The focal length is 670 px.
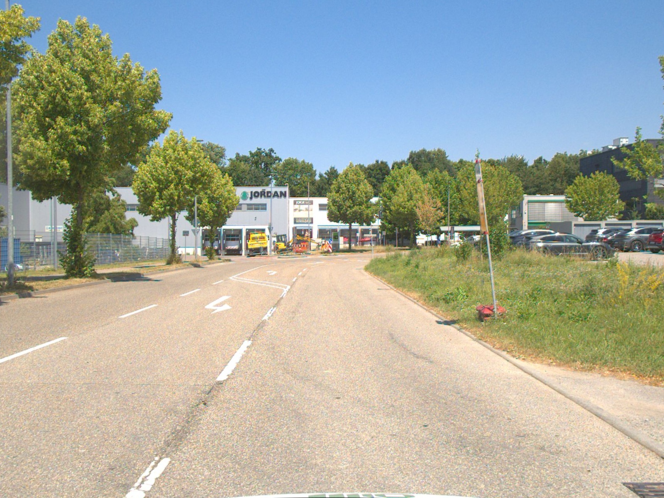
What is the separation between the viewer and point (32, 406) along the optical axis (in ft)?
20.5

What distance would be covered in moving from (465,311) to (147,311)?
7.04 m

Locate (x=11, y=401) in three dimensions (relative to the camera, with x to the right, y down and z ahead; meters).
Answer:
(-3.05, 1.39, 6.38)

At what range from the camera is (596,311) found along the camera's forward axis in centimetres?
1165

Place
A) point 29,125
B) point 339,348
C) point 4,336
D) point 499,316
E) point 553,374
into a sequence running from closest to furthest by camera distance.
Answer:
point 553,374 < point 339,348 < point 4,336 < point 499,316 < point 29,125

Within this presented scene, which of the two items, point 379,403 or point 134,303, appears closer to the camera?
point 379,403

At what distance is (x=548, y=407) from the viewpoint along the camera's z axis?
646cm

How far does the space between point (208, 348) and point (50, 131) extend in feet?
49.3

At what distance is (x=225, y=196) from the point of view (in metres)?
54.1

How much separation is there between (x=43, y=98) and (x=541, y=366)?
18683 millimetres

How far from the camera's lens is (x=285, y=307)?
16.5 metres

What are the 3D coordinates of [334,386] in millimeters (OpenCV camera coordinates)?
(23, 1410, 7204)

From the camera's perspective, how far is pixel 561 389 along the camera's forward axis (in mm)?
7214

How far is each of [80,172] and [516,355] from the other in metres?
18.6

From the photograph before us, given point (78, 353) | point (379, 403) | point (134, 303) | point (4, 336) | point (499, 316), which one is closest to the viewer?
point (379, 403)

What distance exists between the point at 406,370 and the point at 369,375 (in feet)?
1.77

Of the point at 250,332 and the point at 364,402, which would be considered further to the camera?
the point at 250,332

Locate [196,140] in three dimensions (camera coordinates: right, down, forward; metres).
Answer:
(-8.35, -6.37, 41.04)

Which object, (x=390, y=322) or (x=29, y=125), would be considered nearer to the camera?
(x=390, y=322)

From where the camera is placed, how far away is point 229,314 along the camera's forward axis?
47.9ft

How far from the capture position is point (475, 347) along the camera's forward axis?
1028 centimetres

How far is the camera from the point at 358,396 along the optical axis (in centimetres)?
680

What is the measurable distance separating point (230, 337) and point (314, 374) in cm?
321
